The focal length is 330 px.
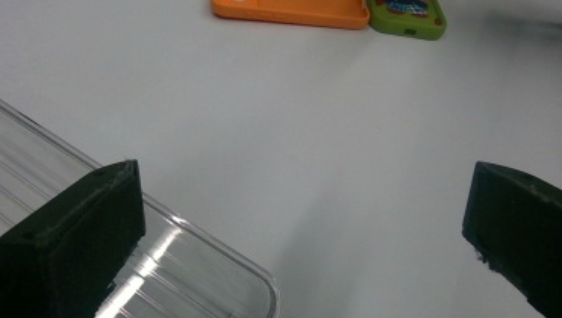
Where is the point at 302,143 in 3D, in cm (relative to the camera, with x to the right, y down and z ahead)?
(1.4, -1.1, 22.8)

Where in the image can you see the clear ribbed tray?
[181, 270]

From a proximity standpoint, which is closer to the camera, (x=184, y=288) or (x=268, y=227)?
(x=184, y=288)

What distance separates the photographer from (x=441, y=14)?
0.329m

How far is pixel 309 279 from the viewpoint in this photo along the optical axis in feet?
0.577

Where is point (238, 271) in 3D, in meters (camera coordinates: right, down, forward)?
(-0.022, 0.059, 0.173)

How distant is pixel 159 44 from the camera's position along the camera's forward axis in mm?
269

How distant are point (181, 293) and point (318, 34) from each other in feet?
0.810

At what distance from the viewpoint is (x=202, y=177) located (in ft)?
0.663

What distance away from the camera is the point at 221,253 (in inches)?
6.99

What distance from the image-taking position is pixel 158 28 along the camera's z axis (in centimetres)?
28.2

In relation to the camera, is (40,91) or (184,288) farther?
(40,91)

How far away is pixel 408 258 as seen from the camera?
0.190 metres

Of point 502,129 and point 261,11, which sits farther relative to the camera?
point 261,11

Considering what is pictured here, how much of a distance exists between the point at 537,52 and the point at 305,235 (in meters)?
0.324

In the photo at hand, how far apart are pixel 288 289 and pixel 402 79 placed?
0.662ft

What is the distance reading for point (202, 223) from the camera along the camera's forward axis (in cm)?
18.6

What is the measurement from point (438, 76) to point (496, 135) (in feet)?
0.231
